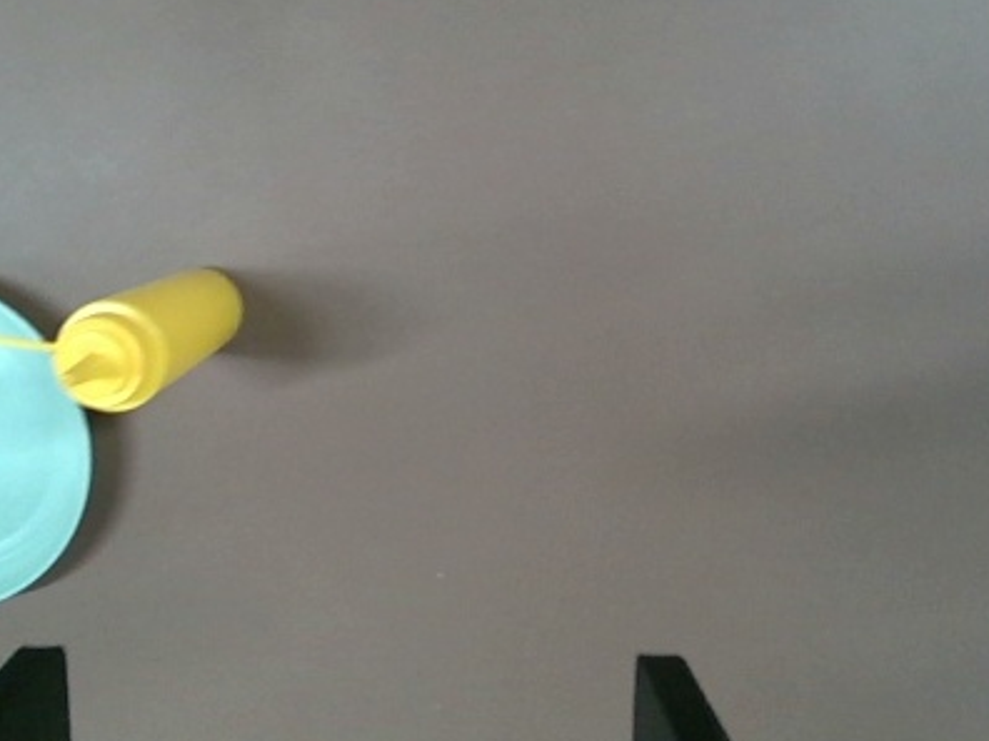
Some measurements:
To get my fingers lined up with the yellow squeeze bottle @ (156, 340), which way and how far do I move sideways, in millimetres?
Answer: 102 millimetres left.
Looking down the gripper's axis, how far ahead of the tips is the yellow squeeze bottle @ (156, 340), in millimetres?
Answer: 260 millimetres.
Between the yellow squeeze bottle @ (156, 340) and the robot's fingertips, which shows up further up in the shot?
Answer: The yellow squeeze bottle @ (156, 340).
